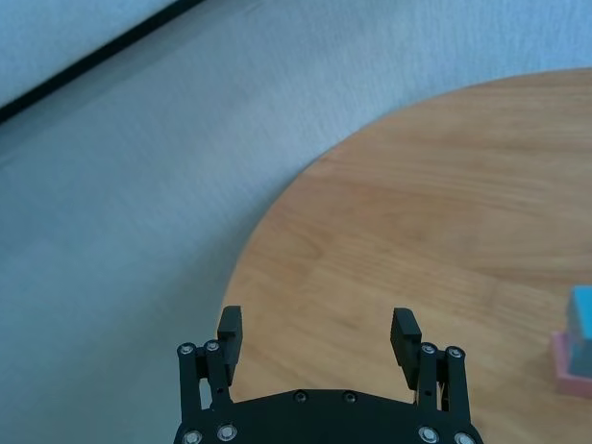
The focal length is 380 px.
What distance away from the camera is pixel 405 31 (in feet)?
1.568

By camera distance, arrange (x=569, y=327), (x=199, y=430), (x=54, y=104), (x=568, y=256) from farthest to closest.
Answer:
1. (x=54, y=104)
2. (x=568, y=256)
3. (x=569, y=327)
4. (x=199, y=430)

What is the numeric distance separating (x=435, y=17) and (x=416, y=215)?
27.8 cm

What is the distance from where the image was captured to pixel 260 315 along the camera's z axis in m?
0.386

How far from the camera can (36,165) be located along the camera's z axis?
388 millimetres

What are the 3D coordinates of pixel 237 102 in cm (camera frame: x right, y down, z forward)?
(-6.8, -14.0, 44.0)

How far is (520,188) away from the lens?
366 millimetres

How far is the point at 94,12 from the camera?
0.311 meters

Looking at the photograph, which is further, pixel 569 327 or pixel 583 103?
pixel 583 103

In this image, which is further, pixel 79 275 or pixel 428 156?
pixel 79 275

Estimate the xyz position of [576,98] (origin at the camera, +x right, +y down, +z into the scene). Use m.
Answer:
(0.307, -0.136, 0.412)

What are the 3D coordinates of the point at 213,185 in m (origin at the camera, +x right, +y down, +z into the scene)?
(-0.106, -0.047, 0.487)

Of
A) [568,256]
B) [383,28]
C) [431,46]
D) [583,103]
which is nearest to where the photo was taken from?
[568,256]

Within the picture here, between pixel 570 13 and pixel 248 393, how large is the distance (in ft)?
2.291

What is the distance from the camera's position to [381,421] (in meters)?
0.102

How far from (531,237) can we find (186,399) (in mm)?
321

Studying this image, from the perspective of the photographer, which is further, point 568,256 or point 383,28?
point 383,28

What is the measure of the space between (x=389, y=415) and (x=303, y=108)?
1.389 feet

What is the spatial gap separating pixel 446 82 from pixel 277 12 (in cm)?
28.0

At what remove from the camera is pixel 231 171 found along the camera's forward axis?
1.593ft

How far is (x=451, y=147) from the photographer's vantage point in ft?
1.440

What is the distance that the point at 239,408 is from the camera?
106mm

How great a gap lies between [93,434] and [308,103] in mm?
649
